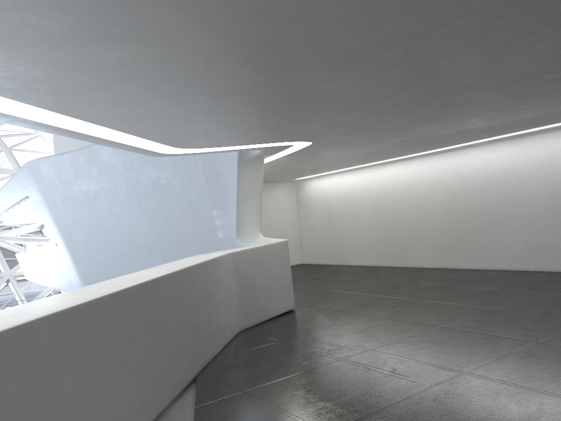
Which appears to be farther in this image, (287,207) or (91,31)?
(287,207)

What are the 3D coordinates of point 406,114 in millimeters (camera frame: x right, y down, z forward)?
(2288, -1732, 8802)

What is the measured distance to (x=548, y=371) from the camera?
612 centimetres

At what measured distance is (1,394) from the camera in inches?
142

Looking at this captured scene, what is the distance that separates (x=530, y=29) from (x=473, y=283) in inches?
359

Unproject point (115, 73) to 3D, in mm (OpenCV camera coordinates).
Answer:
(-1539, -1279, 4527)

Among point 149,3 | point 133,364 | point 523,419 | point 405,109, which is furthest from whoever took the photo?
point 405,109

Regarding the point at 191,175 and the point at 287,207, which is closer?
the point at 191,175

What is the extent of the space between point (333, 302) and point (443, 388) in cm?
637

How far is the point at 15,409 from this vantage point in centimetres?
374

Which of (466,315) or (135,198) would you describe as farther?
(135,198)

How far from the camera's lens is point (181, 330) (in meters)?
7.09

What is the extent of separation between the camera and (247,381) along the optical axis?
6.98 m

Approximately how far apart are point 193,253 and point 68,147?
23671mm

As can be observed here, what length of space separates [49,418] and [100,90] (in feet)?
10.2

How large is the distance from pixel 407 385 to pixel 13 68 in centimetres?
556

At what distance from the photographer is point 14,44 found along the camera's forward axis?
363cm

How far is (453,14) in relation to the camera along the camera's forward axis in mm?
4294

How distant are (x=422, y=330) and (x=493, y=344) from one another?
1.43m

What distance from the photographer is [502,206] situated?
14.4 meters

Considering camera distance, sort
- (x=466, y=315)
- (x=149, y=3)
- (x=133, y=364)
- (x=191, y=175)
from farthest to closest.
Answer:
(x=191, y=175) > (x=466, y=315) > (x=133, y=364) > (x=149, y=3)

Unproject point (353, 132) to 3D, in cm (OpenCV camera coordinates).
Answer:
(152, -162, 1016)

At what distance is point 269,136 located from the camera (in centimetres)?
932
